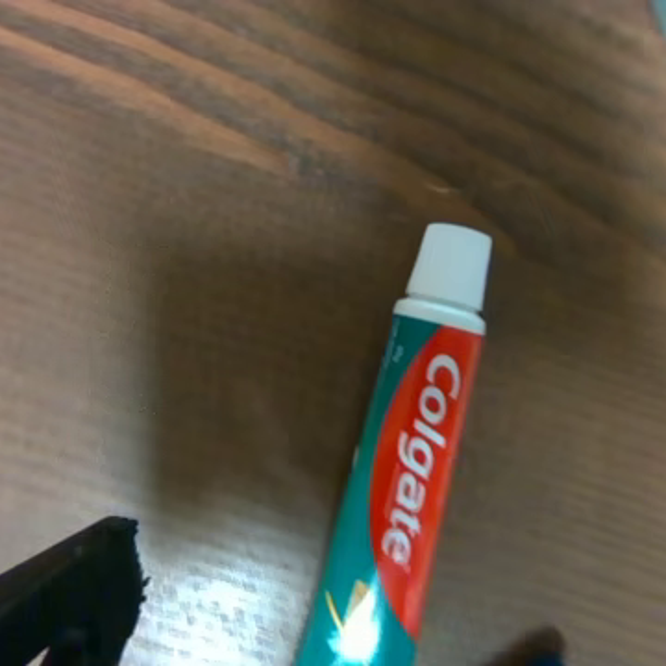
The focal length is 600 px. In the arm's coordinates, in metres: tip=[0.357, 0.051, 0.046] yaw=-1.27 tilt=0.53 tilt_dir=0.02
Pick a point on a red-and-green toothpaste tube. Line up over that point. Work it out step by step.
Red-and-green toothpaste tube: pixel (367, 604)
Going straight down, the gripper lands at: (379, 497)
Error right in the picture ≈ -0.002 m
Error up in the picture ≈ -0.023 m
Picture right, in the arm's axes = (cos(yaw), sin(yaw)) = (cos(-1.27), sin(-1.27)) = (0.296, -0.955)
Picture up, in the arm's axes = (-sin(yaw), cos(yaw)) = (0.955, 0.296)
Move = error right × picture right + error up × picture up = -0.002 × (0.296, -0.955) + (-0.023) × (0.955, 0.296) = (-0.023, -0.005) m
New position = tip + move = (0.357, 0.051) + (-0.023, -0.005) = (0.334, 0.046) m
Distance to move = √((-0.023)² + (-0.005)²) = 0.024 m
Already lined up (within 0.02 m)? 0.024 ≥ 0.02, so no
